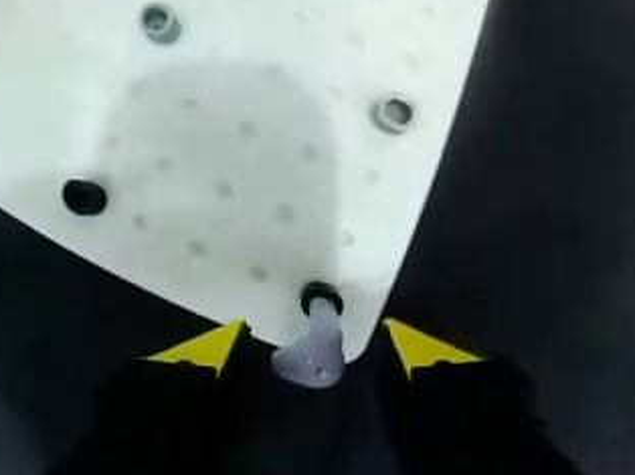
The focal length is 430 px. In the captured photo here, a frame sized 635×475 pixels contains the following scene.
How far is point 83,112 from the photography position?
123mm

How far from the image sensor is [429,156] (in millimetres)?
129

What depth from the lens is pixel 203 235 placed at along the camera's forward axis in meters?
0.127

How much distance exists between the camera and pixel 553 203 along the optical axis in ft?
0.456

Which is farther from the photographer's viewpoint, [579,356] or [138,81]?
[579,356]

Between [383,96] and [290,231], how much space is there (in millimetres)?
50

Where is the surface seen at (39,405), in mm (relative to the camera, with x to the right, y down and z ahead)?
(-110, 72, 136)

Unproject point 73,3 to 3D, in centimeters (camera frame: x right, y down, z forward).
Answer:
(-9.0, -8.0, 11.9)

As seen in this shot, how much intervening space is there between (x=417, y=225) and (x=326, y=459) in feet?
0.300

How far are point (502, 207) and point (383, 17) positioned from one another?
7.6cm

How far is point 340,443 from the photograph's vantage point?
14.3 centimetres

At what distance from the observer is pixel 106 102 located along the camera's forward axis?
12.3 cm

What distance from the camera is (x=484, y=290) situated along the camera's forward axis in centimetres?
14.0

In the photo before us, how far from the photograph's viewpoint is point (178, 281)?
128 millimetres

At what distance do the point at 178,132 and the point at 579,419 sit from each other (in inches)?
7.56

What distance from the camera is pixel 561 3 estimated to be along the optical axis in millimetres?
133

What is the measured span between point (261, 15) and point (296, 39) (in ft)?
0.047

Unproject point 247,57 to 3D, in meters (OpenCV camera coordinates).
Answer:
(-0.022, -0.055, 0.123)

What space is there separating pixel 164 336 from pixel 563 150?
0.511 ft
